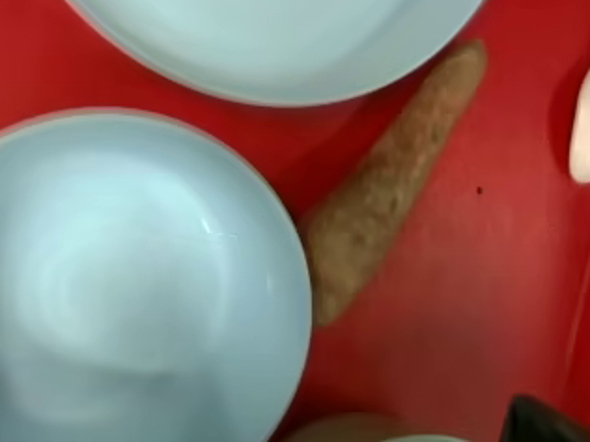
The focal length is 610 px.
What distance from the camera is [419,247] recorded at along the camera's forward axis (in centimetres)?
25.3

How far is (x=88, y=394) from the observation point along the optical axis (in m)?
0.204

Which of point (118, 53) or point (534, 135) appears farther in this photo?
point (534, 135)

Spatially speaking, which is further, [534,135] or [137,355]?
[534,135]

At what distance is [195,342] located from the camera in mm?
212

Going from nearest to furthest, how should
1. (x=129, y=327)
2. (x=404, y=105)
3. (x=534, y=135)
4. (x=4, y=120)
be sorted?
(x=4, y=120)
(x=129, y=327)
(x=404, y=105)
(x=534, y=135)

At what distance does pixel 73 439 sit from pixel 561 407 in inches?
8.69

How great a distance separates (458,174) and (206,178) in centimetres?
11.7

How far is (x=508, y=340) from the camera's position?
0.278 m

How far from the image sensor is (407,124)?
0.224 meters

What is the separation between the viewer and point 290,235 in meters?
0.179

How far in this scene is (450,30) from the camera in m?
0.220

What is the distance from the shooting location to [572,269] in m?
0.285

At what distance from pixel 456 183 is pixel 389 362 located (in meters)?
0.079

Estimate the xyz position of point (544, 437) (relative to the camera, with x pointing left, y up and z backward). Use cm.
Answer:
(-3.4, -3.0, -8.6)

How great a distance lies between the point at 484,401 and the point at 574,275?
0.070m

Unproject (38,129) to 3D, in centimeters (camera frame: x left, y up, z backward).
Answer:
(6.6, 2.4, -15.0)

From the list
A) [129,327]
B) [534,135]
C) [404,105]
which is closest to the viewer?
[129,327]

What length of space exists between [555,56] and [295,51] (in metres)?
0.119

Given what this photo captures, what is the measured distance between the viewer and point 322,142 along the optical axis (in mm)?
230

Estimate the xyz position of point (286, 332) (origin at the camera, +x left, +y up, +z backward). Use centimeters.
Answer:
(0.3, -3.5, -19.3)

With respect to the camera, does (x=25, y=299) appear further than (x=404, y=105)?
No

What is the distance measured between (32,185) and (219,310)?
7.5 cm
